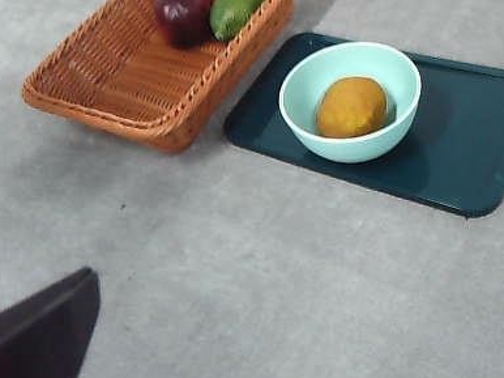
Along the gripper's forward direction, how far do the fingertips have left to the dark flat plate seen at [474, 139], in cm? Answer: 36.8
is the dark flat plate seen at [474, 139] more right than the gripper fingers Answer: Yep.
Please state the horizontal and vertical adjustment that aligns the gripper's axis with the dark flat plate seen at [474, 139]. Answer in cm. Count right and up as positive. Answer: [+13.7, -10.7]
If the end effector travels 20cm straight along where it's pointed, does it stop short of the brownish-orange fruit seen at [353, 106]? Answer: Yep.
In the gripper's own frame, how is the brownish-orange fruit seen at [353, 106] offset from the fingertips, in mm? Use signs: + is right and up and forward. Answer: [+32, -77, +365]
